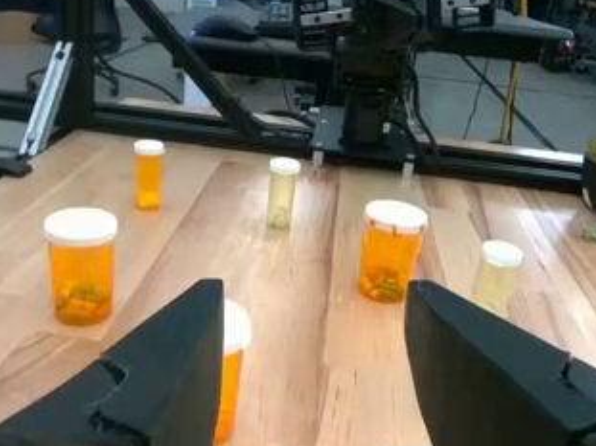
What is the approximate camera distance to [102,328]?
0.395 metres

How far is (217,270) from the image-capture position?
0.481 metres

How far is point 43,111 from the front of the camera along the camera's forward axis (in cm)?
68.7

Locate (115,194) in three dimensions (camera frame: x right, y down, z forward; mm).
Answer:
(-177, -28, 594)

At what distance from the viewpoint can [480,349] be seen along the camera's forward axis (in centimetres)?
8.1

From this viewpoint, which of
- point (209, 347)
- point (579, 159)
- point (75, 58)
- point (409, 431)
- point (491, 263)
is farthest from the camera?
point (579, 159)

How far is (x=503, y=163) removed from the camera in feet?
2.527

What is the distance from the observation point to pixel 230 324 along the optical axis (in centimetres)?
30.0

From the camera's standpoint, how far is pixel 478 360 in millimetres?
81

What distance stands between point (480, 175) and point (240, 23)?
1.987ft

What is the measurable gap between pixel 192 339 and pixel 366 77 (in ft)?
2.216

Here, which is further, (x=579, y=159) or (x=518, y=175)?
(x=579, y=159)

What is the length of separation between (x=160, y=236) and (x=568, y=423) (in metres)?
0.483

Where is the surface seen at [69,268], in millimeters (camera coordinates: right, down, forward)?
(-141, 28, 380)

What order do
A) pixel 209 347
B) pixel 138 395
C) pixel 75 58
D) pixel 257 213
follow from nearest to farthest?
pixel 138 395 → pixel 209 347 → pixel 257 213 → pixel 75 58

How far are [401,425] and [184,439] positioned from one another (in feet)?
0.973

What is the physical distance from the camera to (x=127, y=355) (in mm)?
74

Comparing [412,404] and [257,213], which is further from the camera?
[257,213]

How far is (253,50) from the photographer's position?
1082mm

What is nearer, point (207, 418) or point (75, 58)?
point (207, 418)

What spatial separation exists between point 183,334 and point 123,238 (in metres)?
0.450

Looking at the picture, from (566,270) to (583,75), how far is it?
454.3 centimetres

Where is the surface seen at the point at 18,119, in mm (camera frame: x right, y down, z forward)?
(-353, -130, 762)
